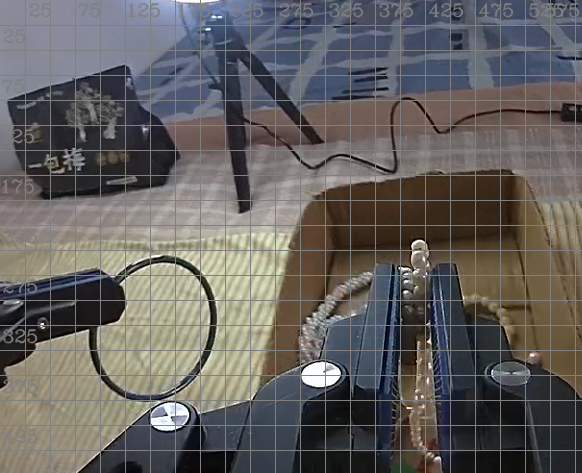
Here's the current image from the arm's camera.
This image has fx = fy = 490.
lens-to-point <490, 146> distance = 18.9 inches.
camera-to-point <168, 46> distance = 45.8 inches.
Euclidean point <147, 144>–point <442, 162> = 13.6 inches.
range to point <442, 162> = 19.0 inches.
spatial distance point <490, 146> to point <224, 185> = 11.7 inches.
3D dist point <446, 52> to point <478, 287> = 20.8 inches.
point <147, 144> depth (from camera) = 22.6 inches.
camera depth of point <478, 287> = 13.5 inches.
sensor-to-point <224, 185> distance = 22.2 inches.
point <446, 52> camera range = 28.8 inches.
